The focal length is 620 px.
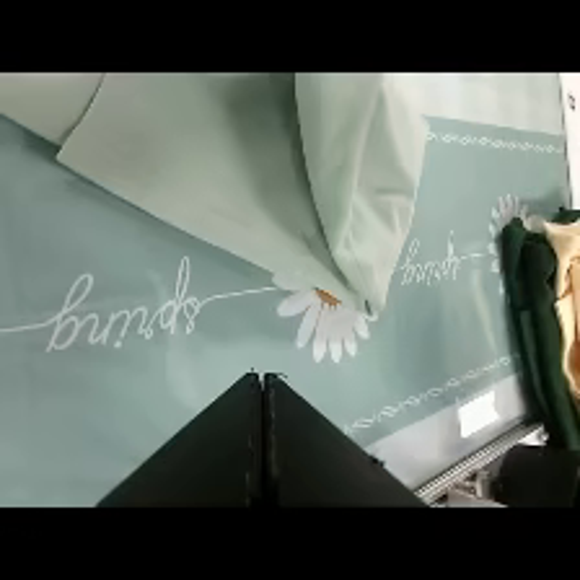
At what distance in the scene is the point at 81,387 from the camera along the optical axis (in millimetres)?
318

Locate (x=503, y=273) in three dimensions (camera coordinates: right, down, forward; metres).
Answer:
(0.250, -0.029, 0.667)

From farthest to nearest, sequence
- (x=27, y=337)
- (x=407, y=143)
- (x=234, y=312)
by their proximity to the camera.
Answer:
(x=407, y=143), (x=234, y=312), (x=27, y=337)

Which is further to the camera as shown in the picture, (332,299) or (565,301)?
(565,301)

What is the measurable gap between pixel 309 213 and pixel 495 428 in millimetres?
331

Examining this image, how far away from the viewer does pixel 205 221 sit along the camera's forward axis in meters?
0.382

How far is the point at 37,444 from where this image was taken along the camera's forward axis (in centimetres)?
30.0

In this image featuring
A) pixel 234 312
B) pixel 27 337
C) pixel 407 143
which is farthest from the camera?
pixel 407 143

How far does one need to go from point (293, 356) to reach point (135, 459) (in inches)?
5.35

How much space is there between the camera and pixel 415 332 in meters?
0.538

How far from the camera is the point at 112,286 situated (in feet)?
1.098

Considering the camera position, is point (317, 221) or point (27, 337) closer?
point (27, 337)

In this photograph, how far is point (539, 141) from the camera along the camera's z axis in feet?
2.476

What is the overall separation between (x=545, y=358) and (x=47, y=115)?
55.9cm

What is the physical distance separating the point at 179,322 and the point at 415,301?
25.2 cm

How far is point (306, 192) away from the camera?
17.69 inches

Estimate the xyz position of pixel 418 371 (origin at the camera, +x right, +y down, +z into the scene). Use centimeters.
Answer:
(12.8, 6.2, 53.7)

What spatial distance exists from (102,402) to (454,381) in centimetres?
36.3

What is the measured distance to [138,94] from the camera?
352mm

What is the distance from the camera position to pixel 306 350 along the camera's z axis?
439mm

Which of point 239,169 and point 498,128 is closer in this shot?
point 239,169

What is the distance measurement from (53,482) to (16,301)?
0.090 meters

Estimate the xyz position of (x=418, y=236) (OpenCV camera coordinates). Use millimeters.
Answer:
(131, -56, 552)
